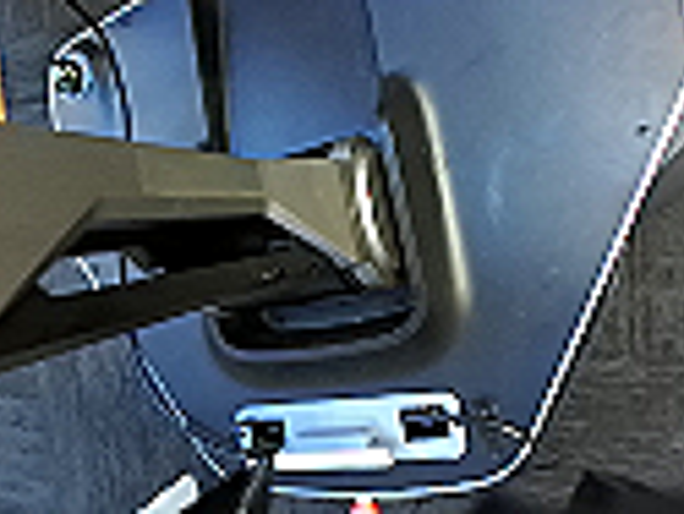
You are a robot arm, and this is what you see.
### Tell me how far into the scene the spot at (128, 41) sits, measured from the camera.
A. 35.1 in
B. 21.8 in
B

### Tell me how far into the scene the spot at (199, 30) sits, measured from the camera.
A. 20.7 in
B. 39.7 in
A

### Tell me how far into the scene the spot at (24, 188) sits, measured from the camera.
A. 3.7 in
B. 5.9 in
B

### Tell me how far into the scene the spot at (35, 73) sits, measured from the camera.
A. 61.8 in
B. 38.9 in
B

